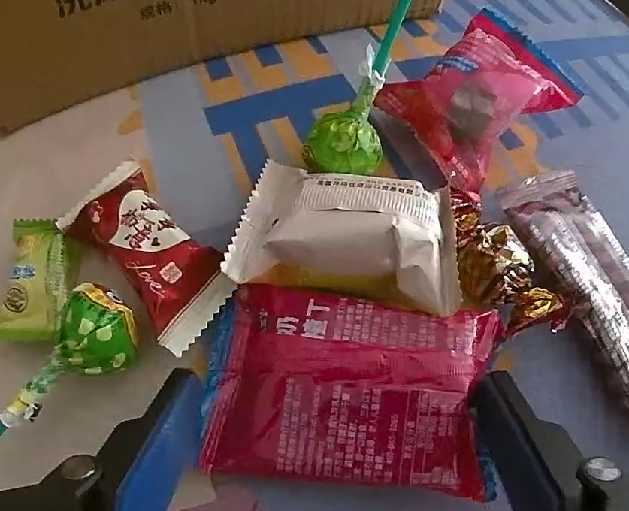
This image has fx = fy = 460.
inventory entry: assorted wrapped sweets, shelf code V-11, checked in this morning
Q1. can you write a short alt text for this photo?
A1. wrapped sweets and snacks, including two green lollipops, lie on a patterned surface in front of a gripper.

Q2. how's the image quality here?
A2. it's a bit soft and grainy, so the small print on the wrappers is hard to read.

Q3. Which is the more faraway one, the spot at (33, 427) or the spot at (217, 49)?
A3. The spot at (217, 49), by depth.

Q4. Work out how far the spot at (314, 498) is from the camera's viewpoint. Roughly is fine.
A4. 11 centimetres.

Q5. How far does the camera sit from the spot at (518, 451)? Roughly is fine.
A5. It's about 8 centimetres away.

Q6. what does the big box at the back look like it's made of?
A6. it looks like plain brown cardboard.

Q7. Work out which of the flat crimson foil snack packet at (346, 394) and the spot at (516, 182) is closer to the camera.
A7. The flat crimson foil snack packet at (346, 394) is nearer the lens.

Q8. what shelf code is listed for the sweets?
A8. shelf code V-11

